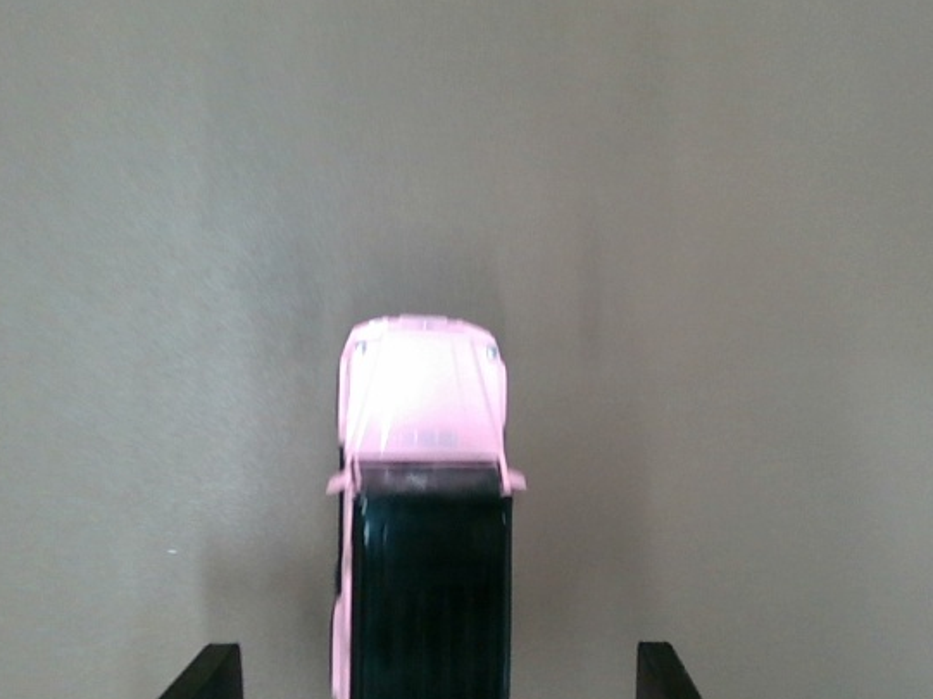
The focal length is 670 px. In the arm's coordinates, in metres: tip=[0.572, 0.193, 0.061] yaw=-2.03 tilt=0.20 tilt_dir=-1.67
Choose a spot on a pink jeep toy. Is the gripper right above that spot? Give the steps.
Pink jeep toy: pixel (426, 484)
Going straight down, the gripper lands at: (441, 653)
Error right in the picture: about -0.003 m
Error up in the picture: about 0.043 m
Picture right, in the arm's axes = (cos(yaw), sin(yaw)) = (cos(-2.03), sin(-2.03)) = (-0.443, -0.896)
Picture up, in the arm's axes = (-sin(yaw), cos(yaw)) = (0.896, -0.443)
Move = error right * picture right + error up * picture up = -0.003 * (-0.443, -0.896) + 0.043 * (0.896, -0.443) = (0.040, -0.016) m
New position = tip + move = (0.572, 0.193) + (0.040, -0.016) = (0.612, 0.177) m
Distance to move = sqrt(0.040^2 + (-0.016)^2) = 0.043 m
Lined up (within 0.02 m)? 0.043 >= 0.02, so no
